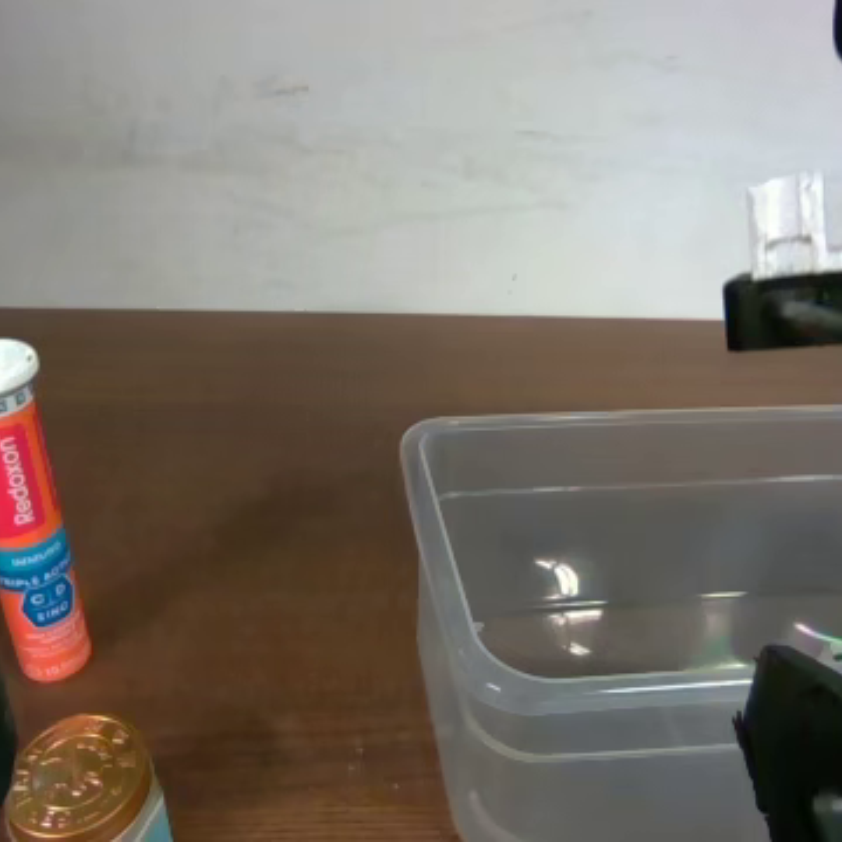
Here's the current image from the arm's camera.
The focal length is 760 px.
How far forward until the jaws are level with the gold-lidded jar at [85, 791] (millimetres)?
71 mm
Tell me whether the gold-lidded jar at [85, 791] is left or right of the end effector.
left
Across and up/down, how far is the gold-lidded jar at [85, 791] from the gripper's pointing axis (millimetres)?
82 mm left, 111 mm down
